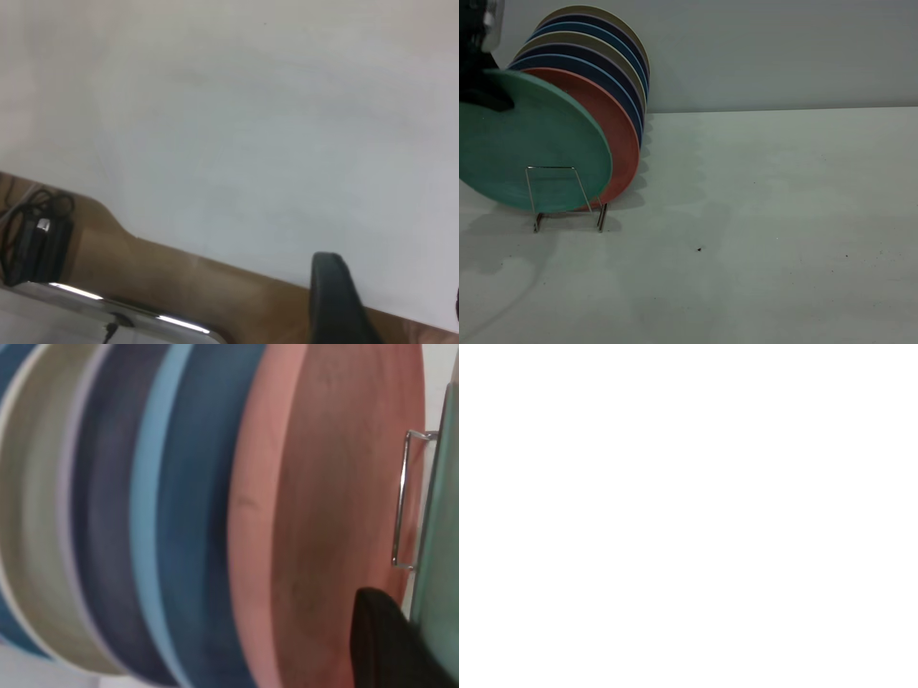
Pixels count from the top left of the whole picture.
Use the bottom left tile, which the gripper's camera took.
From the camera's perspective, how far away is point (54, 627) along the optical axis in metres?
0.211

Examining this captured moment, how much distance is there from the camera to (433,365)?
0.282 metres

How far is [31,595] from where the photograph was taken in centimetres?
20.5

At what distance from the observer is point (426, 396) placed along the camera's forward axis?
0.284 meters

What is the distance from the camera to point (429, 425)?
28.2 centimetres

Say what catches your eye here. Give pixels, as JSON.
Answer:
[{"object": "rack wire", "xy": [401, 502]}, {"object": "pink plate", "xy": [337, 509]}]

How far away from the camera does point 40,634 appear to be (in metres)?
0.200
